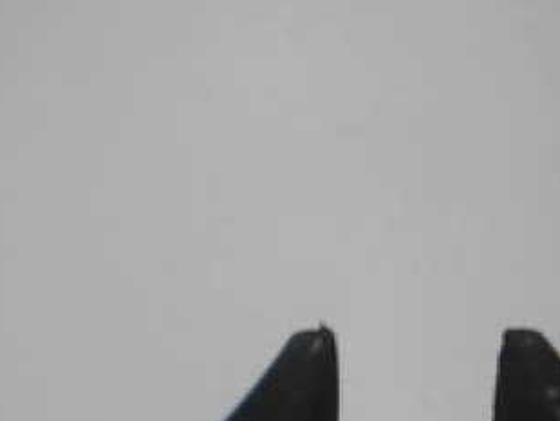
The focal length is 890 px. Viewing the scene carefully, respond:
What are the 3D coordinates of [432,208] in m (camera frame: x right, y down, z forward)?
(0.066, -0.001, 0.384)

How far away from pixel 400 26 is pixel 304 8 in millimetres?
54

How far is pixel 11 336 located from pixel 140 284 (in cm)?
5.2

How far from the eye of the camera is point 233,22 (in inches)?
18.56

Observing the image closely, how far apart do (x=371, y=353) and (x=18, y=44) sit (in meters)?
0.25

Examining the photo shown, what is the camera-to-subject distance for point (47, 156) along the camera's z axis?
42.8 cm

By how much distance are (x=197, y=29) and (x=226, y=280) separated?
157 millimetres

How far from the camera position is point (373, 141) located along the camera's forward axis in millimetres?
411

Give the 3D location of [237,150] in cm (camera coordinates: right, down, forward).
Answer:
(-2.0, -2.8, 41.7)

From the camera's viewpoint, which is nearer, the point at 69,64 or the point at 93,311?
the point at 93,311

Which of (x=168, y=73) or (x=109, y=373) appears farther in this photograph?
(x=168, y=73)

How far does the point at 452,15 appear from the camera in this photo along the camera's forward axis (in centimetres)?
45.6

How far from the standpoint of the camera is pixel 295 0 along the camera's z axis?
0.48 metres

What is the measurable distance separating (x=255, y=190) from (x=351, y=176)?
0.04 metres

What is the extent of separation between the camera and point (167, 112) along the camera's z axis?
437 millimetres

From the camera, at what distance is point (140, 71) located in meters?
0.46

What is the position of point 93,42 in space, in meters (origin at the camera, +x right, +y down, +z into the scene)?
(-0.095, -0.087, 0.472)

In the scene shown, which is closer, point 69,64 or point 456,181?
point 456,181

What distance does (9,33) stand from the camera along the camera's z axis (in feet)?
1.58

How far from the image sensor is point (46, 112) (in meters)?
0.44

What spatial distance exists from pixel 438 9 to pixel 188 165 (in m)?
0.16
